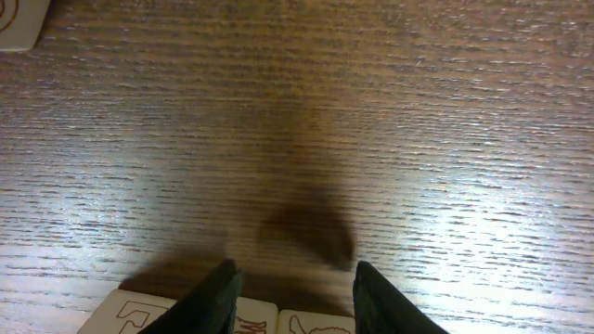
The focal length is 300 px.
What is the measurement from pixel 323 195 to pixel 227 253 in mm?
40

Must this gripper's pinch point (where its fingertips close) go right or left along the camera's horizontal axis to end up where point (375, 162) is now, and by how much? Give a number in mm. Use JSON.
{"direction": "right", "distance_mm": 24}

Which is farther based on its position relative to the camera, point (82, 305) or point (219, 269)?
point (82, 305)

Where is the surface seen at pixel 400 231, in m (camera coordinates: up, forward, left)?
(-0.021, 0.098, -0.034)

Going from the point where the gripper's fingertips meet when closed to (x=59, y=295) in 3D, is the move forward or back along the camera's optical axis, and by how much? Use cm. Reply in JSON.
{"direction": "forward", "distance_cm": 2.3}

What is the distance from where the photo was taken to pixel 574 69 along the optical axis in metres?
0.077

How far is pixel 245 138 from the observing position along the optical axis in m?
0.089

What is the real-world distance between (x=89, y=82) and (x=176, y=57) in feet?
0.091

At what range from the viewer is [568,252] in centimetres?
9.7

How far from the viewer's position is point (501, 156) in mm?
86

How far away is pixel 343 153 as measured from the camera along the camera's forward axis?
3.51 inches

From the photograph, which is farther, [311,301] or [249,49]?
[311,301]

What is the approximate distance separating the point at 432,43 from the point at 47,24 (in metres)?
0.103

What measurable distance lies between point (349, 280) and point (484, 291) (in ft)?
0.155

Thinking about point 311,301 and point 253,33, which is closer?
point 253,33

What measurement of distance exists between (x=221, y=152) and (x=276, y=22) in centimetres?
4.0

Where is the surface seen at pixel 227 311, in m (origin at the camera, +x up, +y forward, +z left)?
(-0.041, 0.084, 0.019)

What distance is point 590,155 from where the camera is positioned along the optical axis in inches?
3.33

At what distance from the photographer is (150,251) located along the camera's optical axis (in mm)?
107

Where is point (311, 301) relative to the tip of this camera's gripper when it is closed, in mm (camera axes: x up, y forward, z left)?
(-15, 16, -6)

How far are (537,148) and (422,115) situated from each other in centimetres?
3.5

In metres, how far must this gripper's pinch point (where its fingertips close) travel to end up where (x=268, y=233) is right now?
0.016

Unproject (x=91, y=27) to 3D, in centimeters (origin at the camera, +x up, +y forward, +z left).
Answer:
(3.7, 8.0, 5.5)

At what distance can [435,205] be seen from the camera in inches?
3.67

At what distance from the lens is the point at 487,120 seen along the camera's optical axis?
8.3 cm
